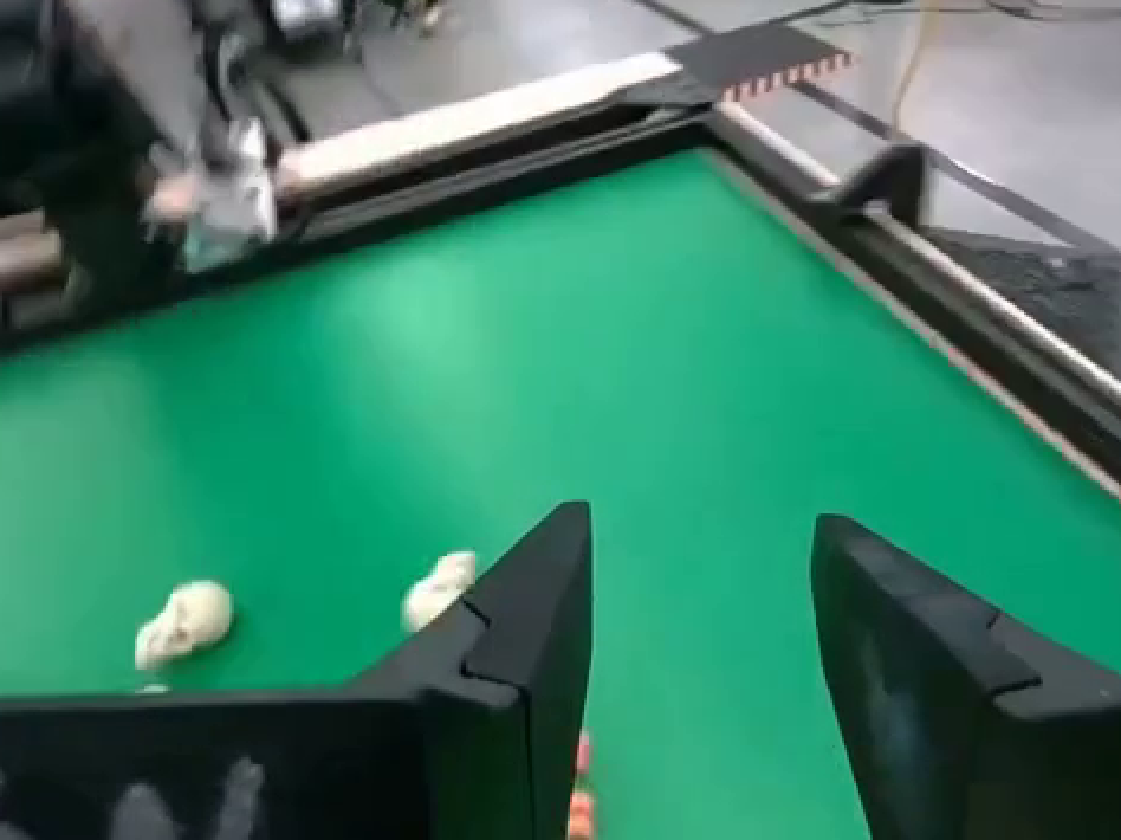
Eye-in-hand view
<question>is the white skeleton figurine at column 188, row 628 thinner than 10 millimetres across
(Y/N)</question>
<answer>N</answer>
<question>What is the maximum extent of the white skeleton figurine at column 188, row 628 in millimetres?</question>
<answer>Measured end to end, the white skeleton figurine at column 188, row 628 is approximately 34 millimetres.</answer>
